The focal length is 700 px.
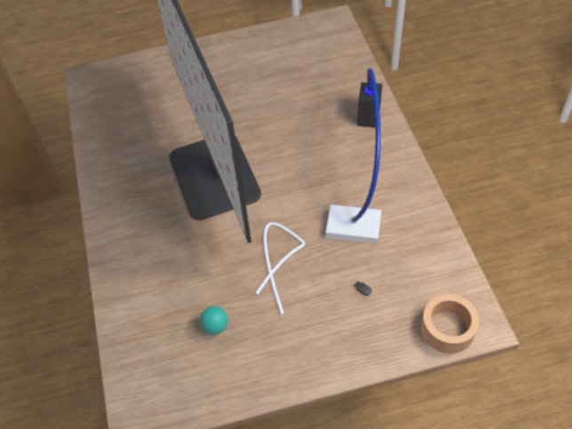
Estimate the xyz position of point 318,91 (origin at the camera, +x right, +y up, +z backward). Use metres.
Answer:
(0.082, 0.309, -1.775)

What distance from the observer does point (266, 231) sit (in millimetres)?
1536

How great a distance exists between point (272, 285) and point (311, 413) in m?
0.709

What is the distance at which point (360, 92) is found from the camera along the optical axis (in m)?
1.638

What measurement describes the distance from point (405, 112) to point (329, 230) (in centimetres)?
127.9

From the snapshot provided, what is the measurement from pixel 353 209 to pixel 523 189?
44.22 inches

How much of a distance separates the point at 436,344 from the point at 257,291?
36.9 cm

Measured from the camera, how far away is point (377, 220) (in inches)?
59.63

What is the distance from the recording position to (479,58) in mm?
2805

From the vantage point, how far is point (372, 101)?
162.3 centimetres

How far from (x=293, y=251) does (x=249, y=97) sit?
1.554 feet

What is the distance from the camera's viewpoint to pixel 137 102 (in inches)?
70.22

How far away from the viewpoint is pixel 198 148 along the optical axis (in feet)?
5.487

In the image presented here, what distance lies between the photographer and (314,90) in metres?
1.778

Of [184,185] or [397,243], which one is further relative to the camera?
[184,185]

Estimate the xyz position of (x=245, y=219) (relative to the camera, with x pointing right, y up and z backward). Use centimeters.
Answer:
(-7.6, -0.9, -131.2)

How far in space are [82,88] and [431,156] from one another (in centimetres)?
127.4

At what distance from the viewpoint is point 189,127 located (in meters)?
1.726

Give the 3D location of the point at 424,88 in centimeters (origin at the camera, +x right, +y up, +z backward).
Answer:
(53.0, 48.2, -272.5)
